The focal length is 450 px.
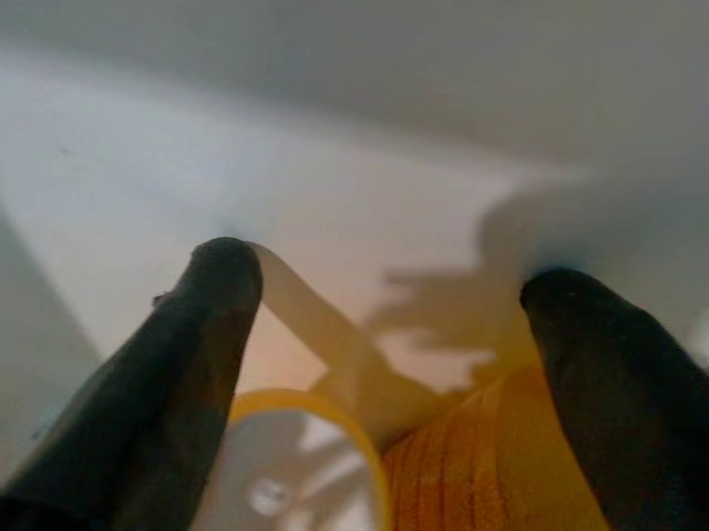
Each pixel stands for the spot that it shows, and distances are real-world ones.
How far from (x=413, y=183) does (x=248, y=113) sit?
0.116ft

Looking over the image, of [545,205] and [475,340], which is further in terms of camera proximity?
[475,340]

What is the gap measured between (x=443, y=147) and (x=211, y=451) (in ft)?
0.223

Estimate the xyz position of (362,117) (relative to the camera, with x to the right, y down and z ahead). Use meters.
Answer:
(0.001, -0.027, 0.083)

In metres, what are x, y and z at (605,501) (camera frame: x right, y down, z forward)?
(0.040, 0.039, 0.069)

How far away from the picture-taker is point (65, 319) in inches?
4.65

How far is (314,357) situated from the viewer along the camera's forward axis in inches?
4.87

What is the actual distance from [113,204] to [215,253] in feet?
0.109

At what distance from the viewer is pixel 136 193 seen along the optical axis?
3.76 inches

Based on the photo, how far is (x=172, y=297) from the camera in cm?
7.3

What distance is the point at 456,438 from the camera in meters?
0.107

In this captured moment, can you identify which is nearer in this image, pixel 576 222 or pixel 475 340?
pixel 576 222

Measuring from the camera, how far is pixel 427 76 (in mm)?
78

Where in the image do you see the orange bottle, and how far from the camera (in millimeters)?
(487,465), 100 millimeters

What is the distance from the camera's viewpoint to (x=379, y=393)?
131mm

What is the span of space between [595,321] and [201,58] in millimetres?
85

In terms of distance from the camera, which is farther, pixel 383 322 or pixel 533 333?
pixel 383 322

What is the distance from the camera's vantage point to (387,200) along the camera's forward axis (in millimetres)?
93
